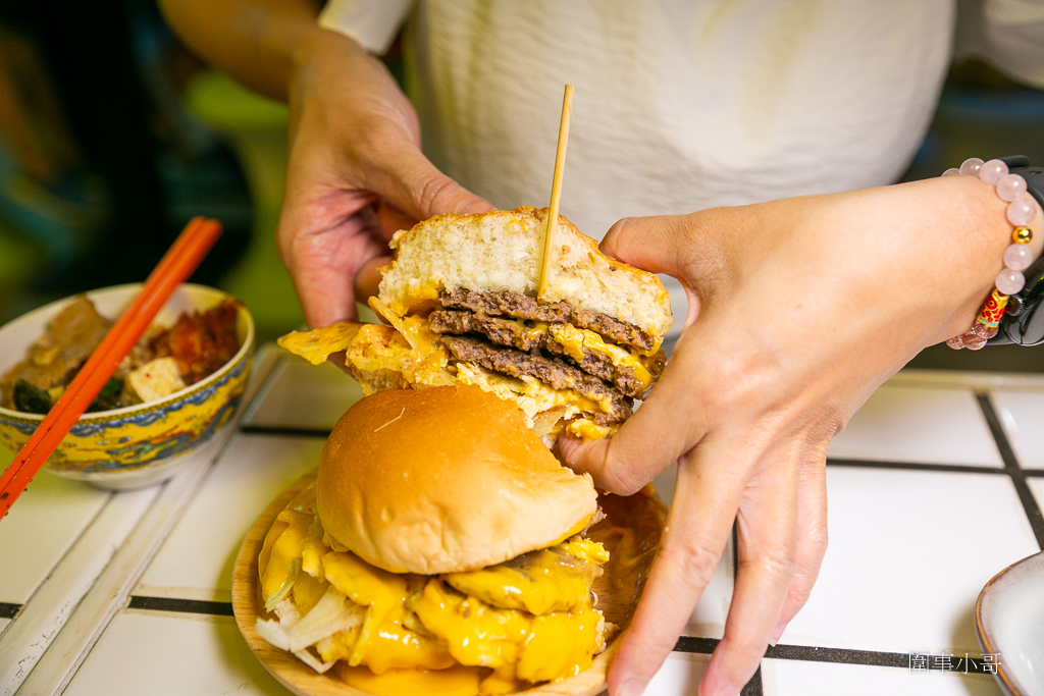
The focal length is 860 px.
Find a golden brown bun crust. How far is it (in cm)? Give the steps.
Position in the image: (444, 481)
Endpoints: (318, 471), (596, 495)
Apparent size = √((596 − 318)² + (495 − 471)²) = 279 px
Real size ≈ 8.9 cm
Depth = focal length × real size / apparent size = 860 × 8.9 / 279 = 27.4 cm
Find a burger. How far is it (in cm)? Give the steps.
Position in the image: (506, 322)
Endpoints: (283, 338), (662, 338)
Apparent size = 662 − 283 = 379 px
Real size ≈ 13.7 cm
Depth = focal length × real size / apparent size = 860 × 13.7 / 379 = 31.1 cm
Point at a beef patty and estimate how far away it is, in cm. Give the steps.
Position in the image: (540, 341)
Endpoints: (432, 312), (656, 377)
Apparent size = √((656 − 432)² + (377 − 312)²) = 233 px
Real size ≈ 8.4 cm
Depth = focal length × real size / apparent size = 860 × 8.4 / 233 = 31.0 cm
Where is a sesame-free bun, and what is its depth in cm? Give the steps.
Position in the image: (519, 266)
Endpoints: (392, 248), (665, 291)
Apparent size = √((665 − 392)² + (291 − 248)²) = 276 px
Real size ≈ 9.9 cm
Depth = focal length × real size / apparent size = 860 × 9.9 / 276 = 30.8 cm
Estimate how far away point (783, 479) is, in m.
0.287
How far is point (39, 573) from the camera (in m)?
0.356
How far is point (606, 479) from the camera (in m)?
0.294
